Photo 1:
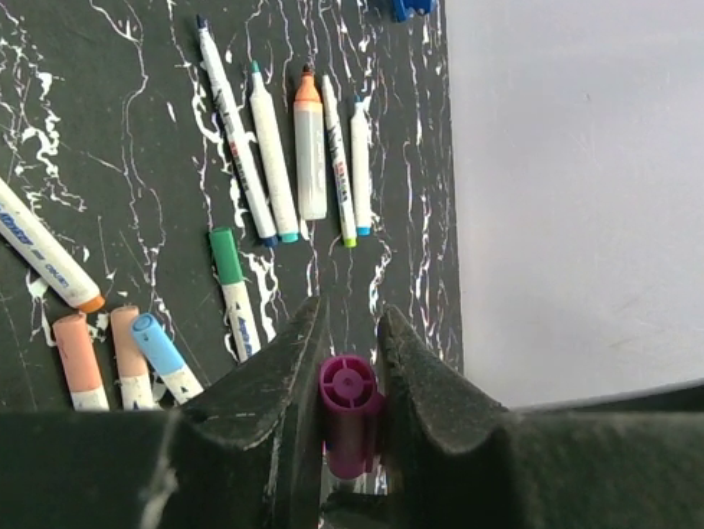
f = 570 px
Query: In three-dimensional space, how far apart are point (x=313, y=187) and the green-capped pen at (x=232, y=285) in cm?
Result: ~9.8 cm.
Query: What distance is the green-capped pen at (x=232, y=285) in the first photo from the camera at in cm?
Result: ~31.3 cm.
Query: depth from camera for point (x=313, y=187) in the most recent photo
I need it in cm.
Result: ~37.7 cm.
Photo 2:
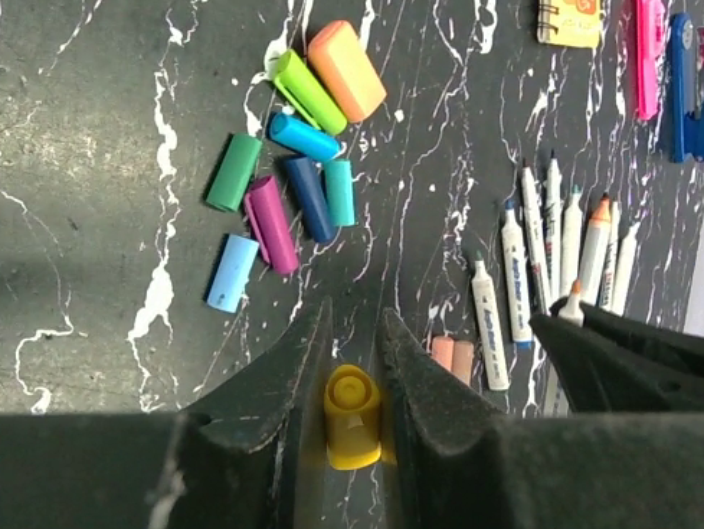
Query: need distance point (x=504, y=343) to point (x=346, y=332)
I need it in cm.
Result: ~16.1 cm.
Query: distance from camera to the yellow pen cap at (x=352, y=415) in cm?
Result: ~11.5 cm.
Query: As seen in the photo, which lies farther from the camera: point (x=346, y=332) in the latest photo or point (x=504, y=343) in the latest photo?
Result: Point (x=504, y=343) in the latest photo.
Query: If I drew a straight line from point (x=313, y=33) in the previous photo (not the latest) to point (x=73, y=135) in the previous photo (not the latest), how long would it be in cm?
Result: ~21.7 cm.
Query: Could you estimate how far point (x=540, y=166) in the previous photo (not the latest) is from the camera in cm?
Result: ~68.0 cm.
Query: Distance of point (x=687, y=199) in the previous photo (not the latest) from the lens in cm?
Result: ~61.9 cm.
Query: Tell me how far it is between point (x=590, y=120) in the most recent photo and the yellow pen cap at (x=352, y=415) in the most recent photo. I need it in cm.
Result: ~40.9 cm.
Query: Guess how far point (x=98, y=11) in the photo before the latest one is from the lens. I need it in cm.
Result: ~24.1 cm.
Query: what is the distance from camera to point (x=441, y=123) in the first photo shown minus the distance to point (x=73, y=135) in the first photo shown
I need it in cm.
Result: ~41.1 cm.
